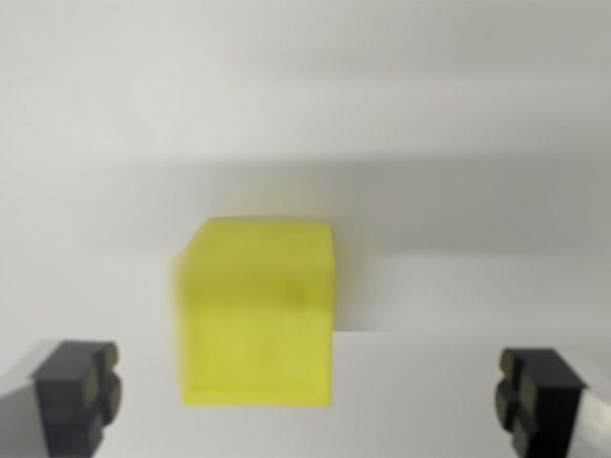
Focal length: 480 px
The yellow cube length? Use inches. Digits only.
3.0
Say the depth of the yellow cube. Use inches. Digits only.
6.5
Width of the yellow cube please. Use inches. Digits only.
2.1
